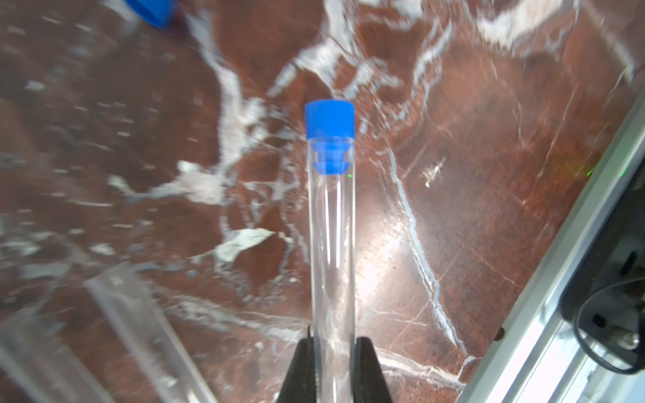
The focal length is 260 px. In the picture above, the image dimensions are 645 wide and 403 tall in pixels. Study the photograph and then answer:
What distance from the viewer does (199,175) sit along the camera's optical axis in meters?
0.127

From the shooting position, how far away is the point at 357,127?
0.435ft

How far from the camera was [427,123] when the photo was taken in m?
0.136

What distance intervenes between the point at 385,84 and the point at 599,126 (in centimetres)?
13.4

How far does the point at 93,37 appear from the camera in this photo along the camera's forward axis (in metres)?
0.119

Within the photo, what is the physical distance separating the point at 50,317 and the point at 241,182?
103 millimetres

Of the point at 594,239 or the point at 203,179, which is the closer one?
the point at 203,179

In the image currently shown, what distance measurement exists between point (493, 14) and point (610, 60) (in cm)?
7.9

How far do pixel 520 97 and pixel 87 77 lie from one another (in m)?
0.214

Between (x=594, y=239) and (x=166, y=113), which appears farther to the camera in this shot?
(x=594, y=239)

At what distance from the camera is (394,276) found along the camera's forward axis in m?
0.140

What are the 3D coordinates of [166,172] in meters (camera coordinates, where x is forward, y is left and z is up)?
(0.126, 0.072, 0.013)

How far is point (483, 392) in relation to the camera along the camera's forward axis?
0.495ft

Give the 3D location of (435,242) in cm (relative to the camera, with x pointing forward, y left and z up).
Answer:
(14.1, -6.3, -2.1)

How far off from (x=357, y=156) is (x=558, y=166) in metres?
0.121

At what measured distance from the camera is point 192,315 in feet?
0.431

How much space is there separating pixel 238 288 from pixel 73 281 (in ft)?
0.237

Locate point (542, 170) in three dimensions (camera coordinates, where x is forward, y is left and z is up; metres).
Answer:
(0.145, -0.128, 0.017)

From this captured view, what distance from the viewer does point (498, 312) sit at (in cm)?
14.8

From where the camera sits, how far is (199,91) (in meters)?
0.125
